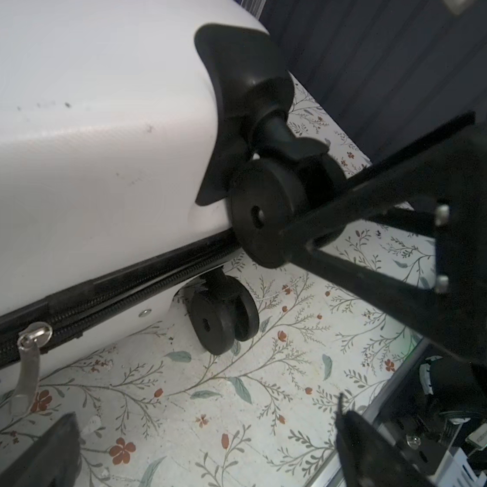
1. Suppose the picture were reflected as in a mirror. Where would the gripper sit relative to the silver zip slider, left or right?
left
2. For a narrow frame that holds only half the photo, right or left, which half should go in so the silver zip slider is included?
left
